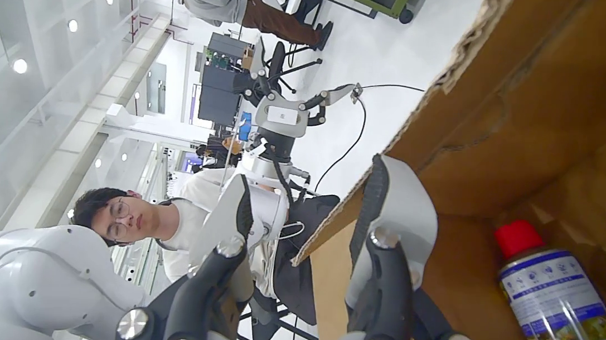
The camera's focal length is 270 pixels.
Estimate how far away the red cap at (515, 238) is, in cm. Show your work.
True span ~ 3.3 cm
Edges: (498, 245), (536, 231)
Span in pixels = sqrt((536 - 498)**2 + (245 - 231)**2) = 40 px
Distance from the camera = focal length * true span / span in pixels = 270 * 3.3 / 40 = 22.3 cm
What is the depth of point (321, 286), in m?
0.309
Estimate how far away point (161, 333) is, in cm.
6.9
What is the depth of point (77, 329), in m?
0.297
